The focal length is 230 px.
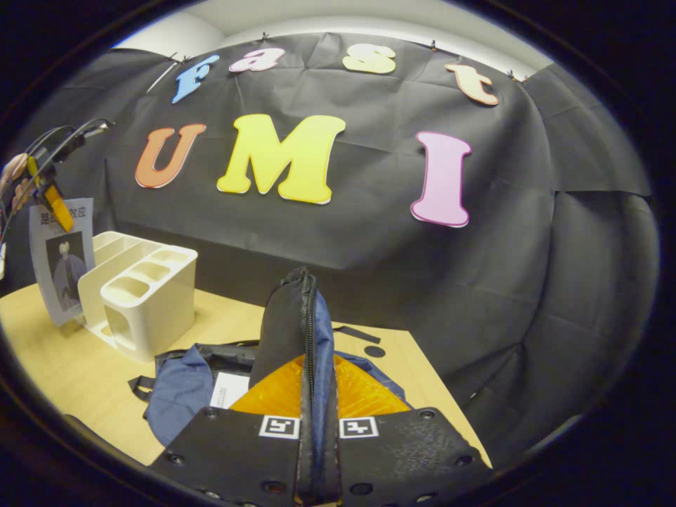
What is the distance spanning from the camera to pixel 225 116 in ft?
1.898

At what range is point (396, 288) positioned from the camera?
60.7 cm

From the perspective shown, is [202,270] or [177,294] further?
[202,270]

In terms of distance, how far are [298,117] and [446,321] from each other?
799 mm

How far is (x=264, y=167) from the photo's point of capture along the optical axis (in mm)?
590

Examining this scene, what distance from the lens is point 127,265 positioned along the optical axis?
33.5cm

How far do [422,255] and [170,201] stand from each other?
31.20 inches

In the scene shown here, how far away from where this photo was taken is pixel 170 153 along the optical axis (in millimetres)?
587

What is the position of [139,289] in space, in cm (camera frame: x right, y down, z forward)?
(-35.0, 6.1, 29.0)

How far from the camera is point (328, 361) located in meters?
0.121

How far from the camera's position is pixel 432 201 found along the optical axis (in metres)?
0.540

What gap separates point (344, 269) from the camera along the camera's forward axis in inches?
23.42

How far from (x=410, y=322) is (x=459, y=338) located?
0.560 ft

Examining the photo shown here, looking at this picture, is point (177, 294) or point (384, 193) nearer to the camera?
point (177, 294)

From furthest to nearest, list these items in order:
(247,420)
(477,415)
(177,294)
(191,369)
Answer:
(477,415)
(177,294)
(191,369)
(247,420)

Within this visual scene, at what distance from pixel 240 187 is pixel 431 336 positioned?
2.424 ft

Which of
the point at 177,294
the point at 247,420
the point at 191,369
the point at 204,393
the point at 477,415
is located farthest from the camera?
the point at 477,415

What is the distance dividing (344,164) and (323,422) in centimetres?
61.4

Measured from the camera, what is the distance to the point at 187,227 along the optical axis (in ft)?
1.977

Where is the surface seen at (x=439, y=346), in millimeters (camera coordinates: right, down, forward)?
(315, 305, 594)

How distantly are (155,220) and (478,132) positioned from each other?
3.551 ft

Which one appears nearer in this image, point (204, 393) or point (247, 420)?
point (247, 420)

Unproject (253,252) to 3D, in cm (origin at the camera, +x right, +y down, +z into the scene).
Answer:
(-22.9, -0.7, 60.1)
